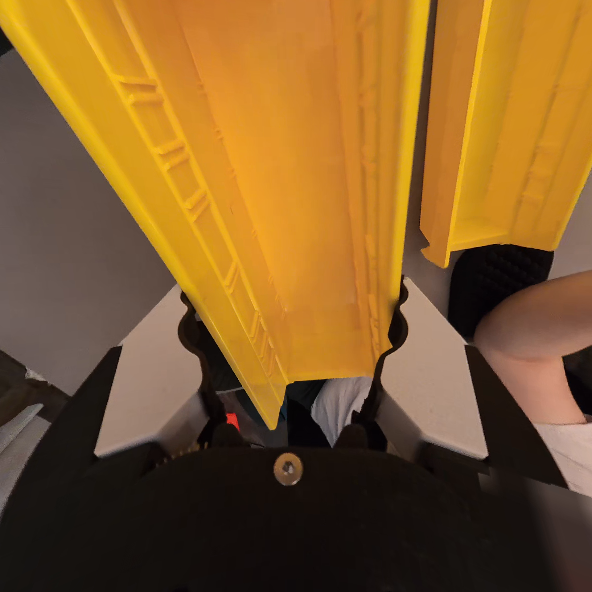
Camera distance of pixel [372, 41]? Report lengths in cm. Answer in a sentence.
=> Along the camera's viewing axis, pixel [372, 41] is 9.4 cm out.
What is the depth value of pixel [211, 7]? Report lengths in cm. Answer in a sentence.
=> Relative to the camera, pixel [211, 7] sits at a depth of 13.5 cm.
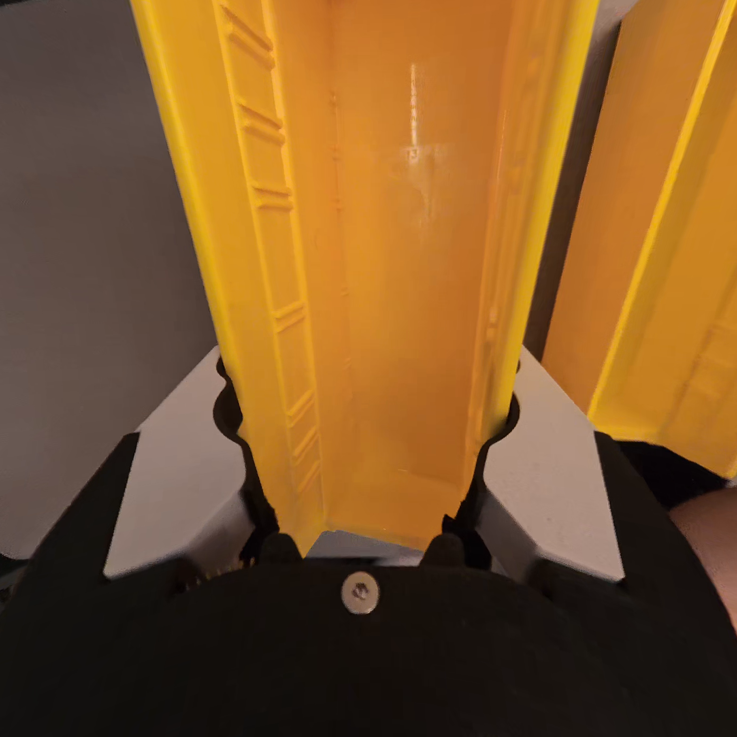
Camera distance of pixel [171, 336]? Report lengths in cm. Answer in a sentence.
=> Along the camera's viewing axis, pixel [171, 336] is 31.7 cm out.
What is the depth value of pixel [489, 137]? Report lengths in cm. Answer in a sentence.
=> Relative to the camera, pixel [489, 137] sits at a depth of 15.2 cm.
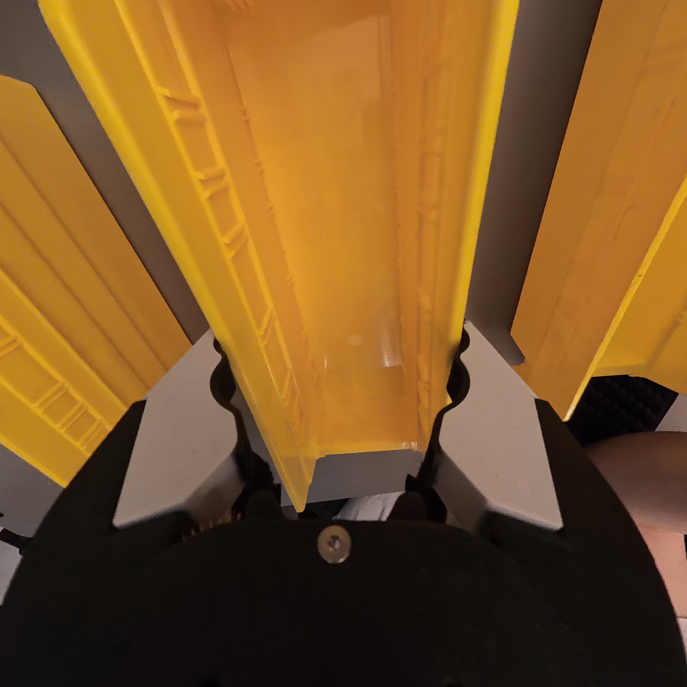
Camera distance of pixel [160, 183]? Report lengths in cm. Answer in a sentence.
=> Along the camera's viewing axis, pixel [160, 183] is 8.9 cm out.
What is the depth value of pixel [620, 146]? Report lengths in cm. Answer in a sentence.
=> Relative to the camera, pixel [620, 146] sits at a depth of 14.1 cm.
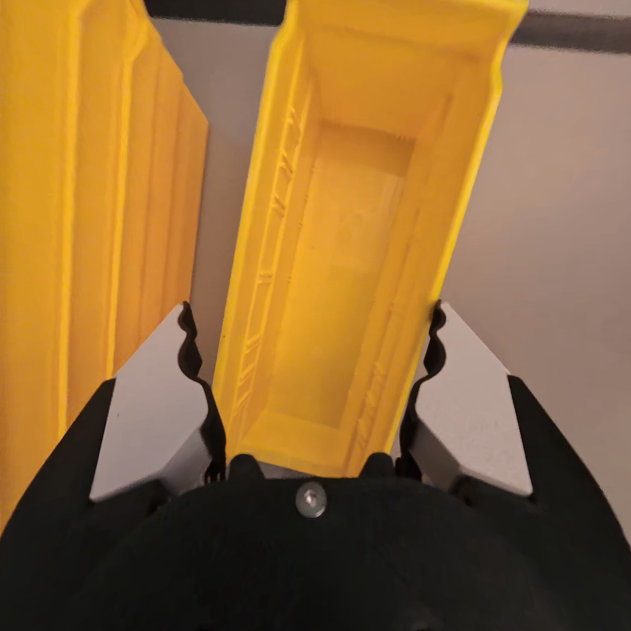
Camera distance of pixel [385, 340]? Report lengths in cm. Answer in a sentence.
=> Along the camera's viewing axis, pixel [385, 340] is 18.0 cm out.
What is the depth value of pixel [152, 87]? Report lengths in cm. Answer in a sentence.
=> Relative to the camera, pixel [152, 87] sits at a depth of 14.7 cm.
